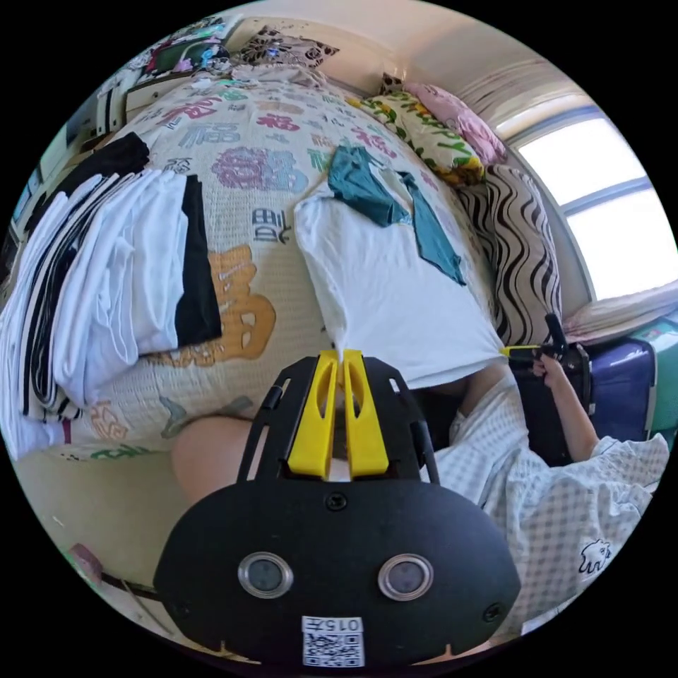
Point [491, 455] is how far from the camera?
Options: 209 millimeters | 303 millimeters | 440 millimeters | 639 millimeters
303 millimeters
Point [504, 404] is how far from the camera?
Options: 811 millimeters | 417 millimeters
417 millimeters
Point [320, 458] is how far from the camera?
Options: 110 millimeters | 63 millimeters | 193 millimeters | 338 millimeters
63 millimeters
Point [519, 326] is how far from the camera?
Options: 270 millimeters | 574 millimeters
574 millimeters
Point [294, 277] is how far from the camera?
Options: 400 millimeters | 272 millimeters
272 millimeters
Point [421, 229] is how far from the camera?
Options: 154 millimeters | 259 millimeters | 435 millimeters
435 millimeters
